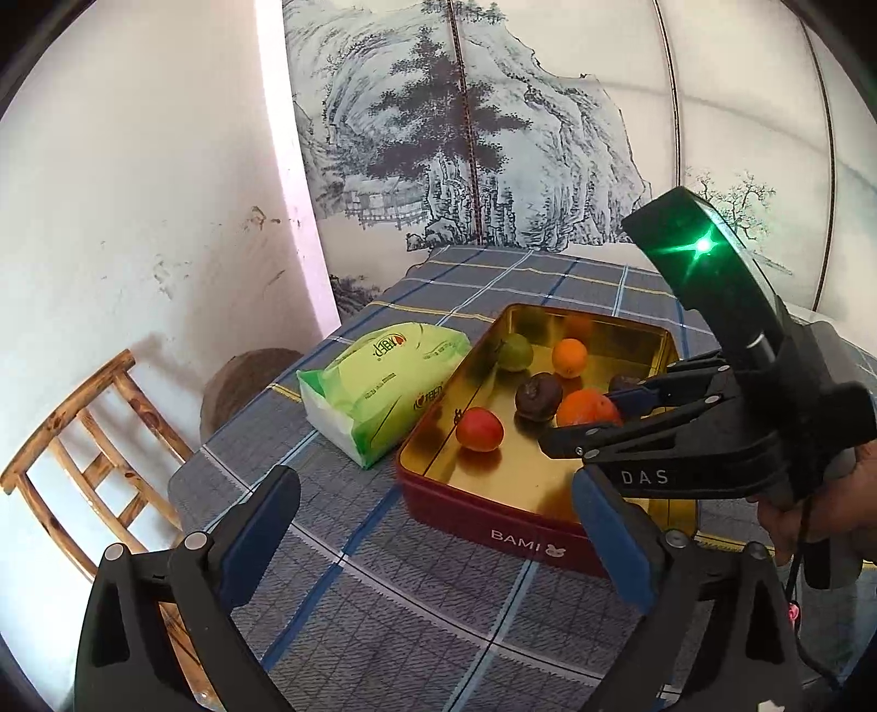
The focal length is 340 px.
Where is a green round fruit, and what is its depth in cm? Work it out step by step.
Location: (516, 352)
Edges: (515, 333), (515, 371)
Size in the image = 371 − 333 = 38 px
Physical size ≈ 3.6 cm
Distance from the camera = focal length × physical size / size in the image = 340 × 3.6 / 38 = 32.2 cm
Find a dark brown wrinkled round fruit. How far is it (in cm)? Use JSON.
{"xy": [540, 394], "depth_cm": 25.6}
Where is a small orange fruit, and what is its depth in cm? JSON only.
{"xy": [568, 354], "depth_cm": 29.1}
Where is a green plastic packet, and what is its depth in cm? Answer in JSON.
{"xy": [370, 396], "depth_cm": 23.5}
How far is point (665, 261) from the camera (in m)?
0.09
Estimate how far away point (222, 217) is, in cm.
69.3
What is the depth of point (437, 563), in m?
0.18
